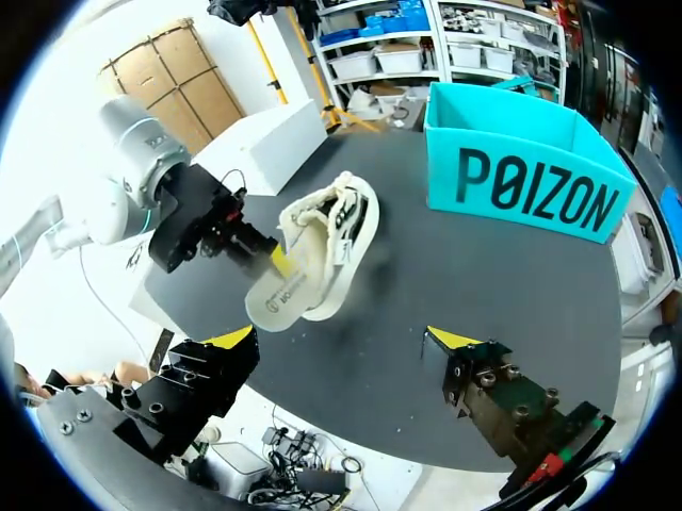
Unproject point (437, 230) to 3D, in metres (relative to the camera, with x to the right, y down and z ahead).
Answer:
(0.156, -0.035, 0.340)

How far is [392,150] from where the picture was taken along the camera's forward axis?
1.669ft

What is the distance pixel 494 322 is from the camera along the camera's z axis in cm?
23.2

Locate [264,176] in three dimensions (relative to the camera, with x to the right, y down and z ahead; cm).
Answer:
(-17.8, -17.7, 48.2)

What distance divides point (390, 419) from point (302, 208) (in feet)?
1.016

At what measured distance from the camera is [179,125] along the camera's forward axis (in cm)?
100.2

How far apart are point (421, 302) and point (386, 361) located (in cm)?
9.0

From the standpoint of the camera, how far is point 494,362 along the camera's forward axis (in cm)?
6.1

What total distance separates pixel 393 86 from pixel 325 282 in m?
2.502

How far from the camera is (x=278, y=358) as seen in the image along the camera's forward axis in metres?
0.291

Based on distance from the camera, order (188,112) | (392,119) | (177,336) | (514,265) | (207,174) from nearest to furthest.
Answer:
(207,174) → (514,265) → (188,112) → (177,336) → (392,119)

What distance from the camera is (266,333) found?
31.9cm

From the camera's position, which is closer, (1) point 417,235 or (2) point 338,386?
(2) point 338,386

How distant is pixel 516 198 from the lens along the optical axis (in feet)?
0.859

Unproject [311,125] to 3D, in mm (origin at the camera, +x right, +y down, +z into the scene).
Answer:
(-85, -367, 572)

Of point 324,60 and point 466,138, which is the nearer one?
point 466,138

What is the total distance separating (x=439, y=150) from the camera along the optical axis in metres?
0.270

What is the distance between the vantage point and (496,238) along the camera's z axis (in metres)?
0.296

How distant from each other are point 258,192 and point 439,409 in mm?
588

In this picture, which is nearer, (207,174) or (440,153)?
(207,174)

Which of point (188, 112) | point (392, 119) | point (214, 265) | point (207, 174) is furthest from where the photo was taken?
point (392, 119)

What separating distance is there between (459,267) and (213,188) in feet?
1.094

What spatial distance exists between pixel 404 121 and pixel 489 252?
1.604 metres
